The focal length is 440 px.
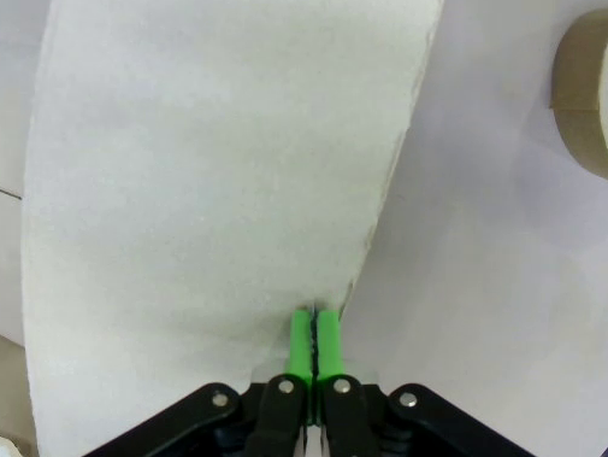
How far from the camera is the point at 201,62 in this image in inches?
4.43

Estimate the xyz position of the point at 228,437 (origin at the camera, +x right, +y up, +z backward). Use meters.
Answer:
(-0.018, -0.051, -0.096)

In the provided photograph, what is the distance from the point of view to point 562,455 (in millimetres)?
317

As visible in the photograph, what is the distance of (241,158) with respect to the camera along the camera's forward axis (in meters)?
0.123

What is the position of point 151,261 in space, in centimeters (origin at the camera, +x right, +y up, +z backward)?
(-5.0, -1.1, -13.5)

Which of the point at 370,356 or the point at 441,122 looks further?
the point at 370,356

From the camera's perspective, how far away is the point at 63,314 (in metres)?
0.144

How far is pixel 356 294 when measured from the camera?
10.17 inches

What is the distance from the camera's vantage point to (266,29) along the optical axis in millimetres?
110

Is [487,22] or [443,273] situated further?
[443,273]

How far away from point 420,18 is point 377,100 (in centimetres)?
2.7

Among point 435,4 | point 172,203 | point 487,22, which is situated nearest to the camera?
point 435,4

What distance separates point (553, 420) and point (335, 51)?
0.349m

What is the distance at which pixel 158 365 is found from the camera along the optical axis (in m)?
0.152

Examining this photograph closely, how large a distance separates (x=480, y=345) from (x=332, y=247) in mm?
192

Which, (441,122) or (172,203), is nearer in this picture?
(172,203)

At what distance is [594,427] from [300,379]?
36.9 cm

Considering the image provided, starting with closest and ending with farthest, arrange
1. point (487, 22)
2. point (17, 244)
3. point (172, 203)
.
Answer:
point (172, 203)
point (487, 22)
point (17, 244)

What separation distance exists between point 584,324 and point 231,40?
0.305 metres

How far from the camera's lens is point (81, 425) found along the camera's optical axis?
16.9 centimetres

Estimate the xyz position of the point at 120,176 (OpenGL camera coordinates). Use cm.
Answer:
(-5.7, 1.6, -12.4)

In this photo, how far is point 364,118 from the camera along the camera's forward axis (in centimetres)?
11.9

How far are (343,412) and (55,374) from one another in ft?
0.435
